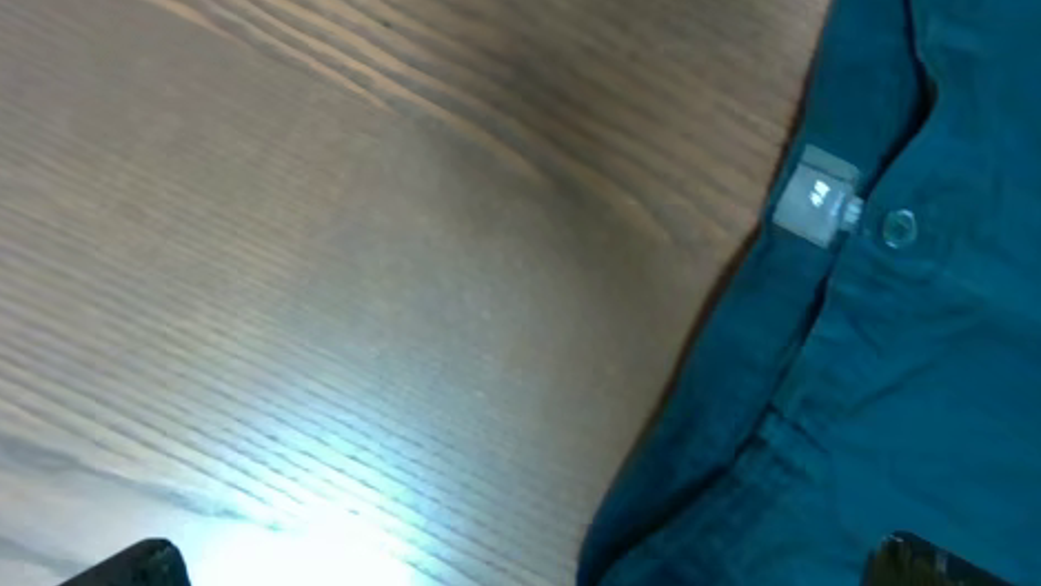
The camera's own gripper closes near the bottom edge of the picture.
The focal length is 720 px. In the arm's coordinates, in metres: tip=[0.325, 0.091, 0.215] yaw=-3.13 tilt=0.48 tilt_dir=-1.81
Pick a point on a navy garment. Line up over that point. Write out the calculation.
Navy garment: at (953, 385)
Where the gripper would land: (459, 402)
Gap right in the picture ≈ 0.236 m
Gap up in the picture ≈ 0.008 m
Picture right, in the arm's axes = (cos(yaw), sin(yaw)) = (cos(-3.13), sin(-3.13)) = (-1.000, -0.012)
Picture up, in the arm's axes = (-sin(yaw), cos(yaw)) = (0.012, -1.000)
Move = gap right · picture right + gap up · picture up = 0.236 · (-1.000, -0.012) + 0.008 · (0.012, -1.000) = (-0.236, -0.011) m
Goal = tip + move = (0.325, 0.091) + (-0.236, -0.011) = (0.089, 0.080) m
Length of the move = √((-0.236)² + (-0.011)²) = 0.236 m
Lined up before the move (within 0.02 m)? 0.236 ≥ 0.02, so no
